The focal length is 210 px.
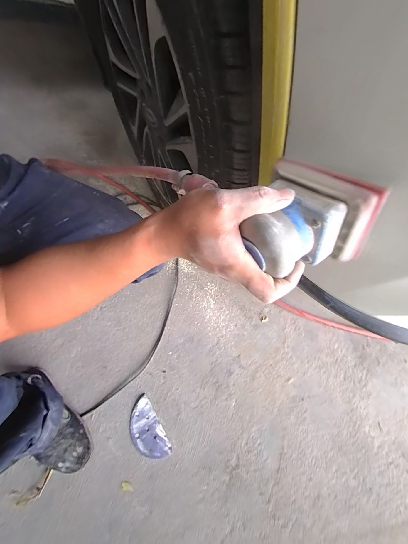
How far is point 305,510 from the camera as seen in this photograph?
47.9cm

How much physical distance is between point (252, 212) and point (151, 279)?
0.566 m

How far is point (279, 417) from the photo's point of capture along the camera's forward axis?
549 millimetres

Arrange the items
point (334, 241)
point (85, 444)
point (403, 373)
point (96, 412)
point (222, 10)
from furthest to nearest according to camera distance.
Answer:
point (403, 373) > point (96, 412) > point (85, 444) > point (222, 10) > point (334, 241)

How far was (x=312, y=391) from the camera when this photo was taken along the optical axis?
22.88 inches

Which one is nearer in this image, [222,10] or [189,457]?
[222,10]

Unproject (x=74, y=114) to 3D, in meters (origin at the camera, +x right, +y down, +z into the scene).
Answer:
(-0.609, -0.742, 0.992)

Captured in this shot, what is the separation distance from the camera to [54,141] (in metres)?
0.918

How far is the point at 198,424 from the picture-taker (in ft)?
1.753

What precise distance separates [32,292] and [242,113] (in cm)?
33.5

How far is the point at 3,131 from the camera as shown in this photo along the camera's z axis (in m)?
0.888

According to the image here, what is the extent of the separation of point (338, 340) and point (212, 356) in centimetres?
38.2

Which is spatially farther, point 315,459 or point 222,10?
point 315,459

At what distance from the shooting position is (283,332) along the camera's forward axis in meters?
0.641

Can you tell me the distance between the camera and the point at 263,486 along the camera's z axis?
0.494m

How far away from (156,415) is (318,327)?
1.715ft

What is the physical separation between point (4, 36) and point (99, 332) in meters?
1.507

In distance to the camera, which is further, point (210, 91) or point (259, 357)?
point (259, 357)

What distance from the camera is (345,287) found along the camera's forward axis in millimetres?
263

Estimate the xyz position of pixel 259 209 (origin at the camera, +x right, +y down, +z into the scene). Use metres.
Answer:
(0.044, -0.049, 0.167)

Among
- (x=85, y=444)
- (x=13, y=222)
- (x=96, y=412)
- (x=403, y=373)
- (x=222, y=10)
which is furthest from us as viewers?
(x=403, y=373)

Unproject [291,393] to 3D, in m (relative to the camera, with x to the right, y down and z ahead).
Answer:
(0.239, 0.332, 0.577)

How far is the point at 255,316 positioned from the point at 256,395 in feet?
0.701
